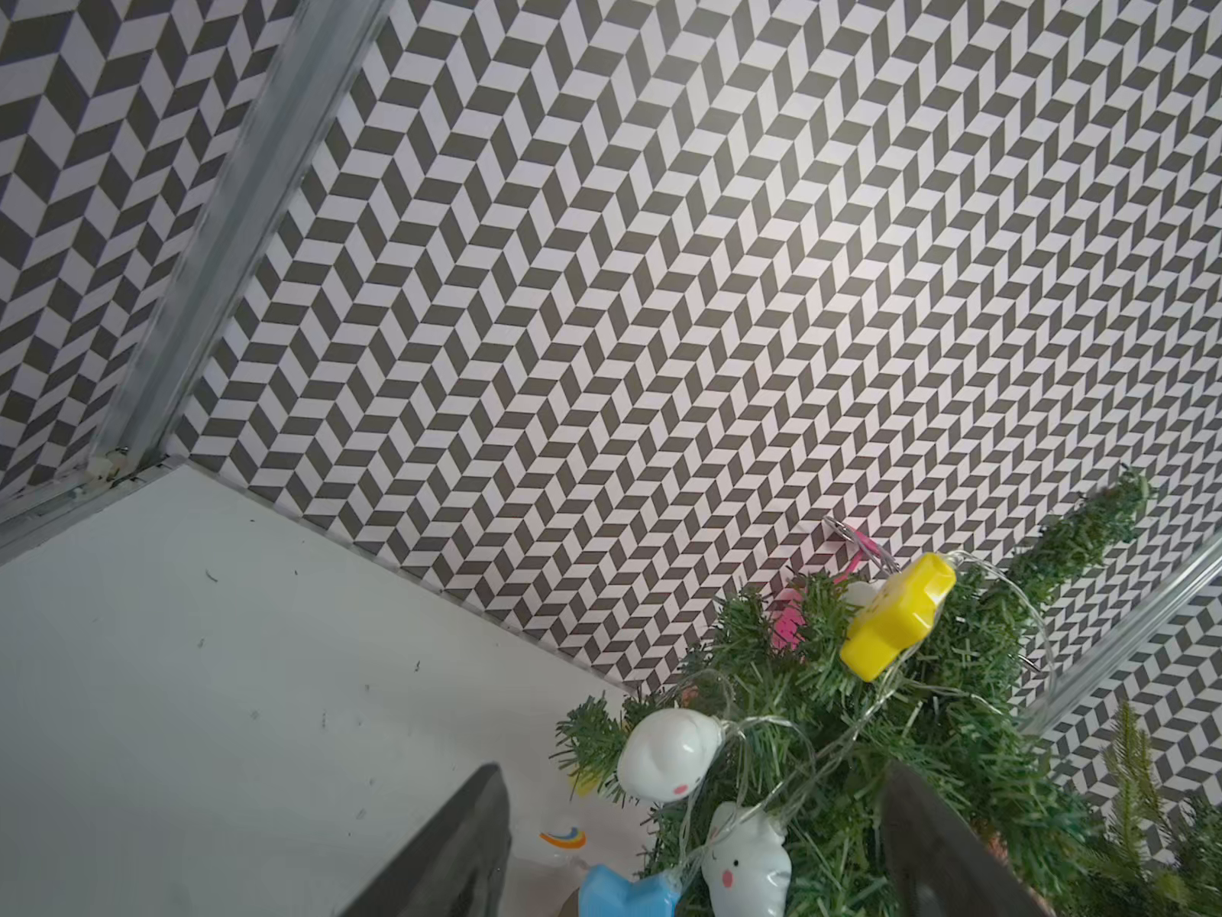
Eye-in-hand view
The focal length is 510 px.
Say how far the white lamp at (670, 756) is from the yellow lamp at (897, 616). In centimeters, please. No need to be exact. Answer: Estimated: 10 cm.
How wide should I open the fingers to get around the white lamp at (670, 756), in centimeters? No need to be exact. Answer: Just about 3 cm.
What distance separates the white lamp at (670, 756) from the camera, in centimeters? No need to be exact. Answer: The white lamp at (670, 756) sits about 19 cm away.
